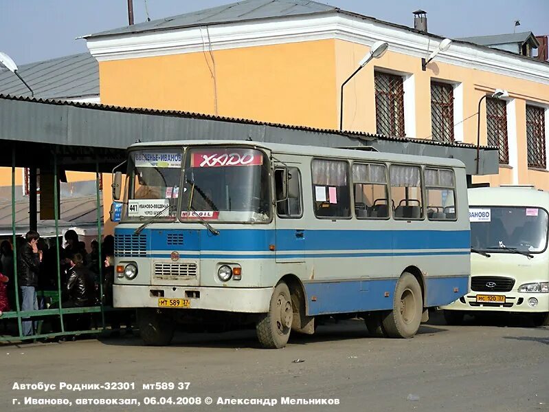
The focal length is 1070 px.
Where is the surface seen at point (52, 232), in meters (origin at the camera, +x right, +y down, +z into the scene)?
(-7.95, 0.96, 38.50)

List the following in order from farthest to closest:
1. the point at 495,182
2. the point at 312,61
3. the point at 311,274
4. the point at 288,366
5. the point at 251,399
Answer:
the point at 495,182
the point at 312,61
the point at 311,274
the point at 288,366
the point at 251,399

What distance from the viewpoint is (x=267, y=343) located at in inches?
581

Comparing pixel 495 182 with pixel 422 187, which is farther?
pixel 495 182

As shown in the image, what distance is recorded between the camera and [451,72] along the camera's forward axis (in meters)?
36.0

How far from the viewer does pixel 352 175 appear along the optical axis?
53.8ft

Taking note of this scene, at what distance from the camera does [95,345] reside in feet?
52.4

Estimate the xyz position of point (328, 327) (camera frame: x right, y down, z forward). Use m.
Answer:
(1.02, 2.31, 20.45)

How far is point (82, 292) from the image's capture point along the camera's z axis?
1708 cm

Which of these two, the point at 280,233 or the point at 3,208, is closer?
the point at 280,233

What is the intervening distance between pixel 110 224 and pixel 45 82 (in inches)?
589

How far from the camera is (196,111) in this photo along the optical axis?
110 ft

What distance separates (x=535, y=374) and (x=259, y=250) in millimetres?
4040

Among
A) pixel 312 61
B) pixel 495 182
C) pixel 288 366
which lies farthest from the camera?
pixel 495 182

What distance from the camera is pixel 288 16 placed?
31.7 metres

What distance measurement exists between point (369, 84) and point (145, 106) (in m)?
7.35

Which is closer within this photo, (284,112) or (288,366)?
(288,366)

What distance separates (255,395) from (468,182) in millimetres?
18285

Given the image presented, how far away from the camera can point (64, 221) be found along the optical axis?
129 feet

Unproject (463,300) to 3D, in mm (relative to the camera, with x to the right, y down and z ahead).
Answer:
(3472, 1729, 19748)

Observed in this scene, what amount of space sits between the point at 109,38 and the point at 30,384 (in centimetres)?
2500

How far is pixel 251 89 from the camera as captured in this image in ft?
108

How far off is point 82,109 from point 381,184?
4.80m
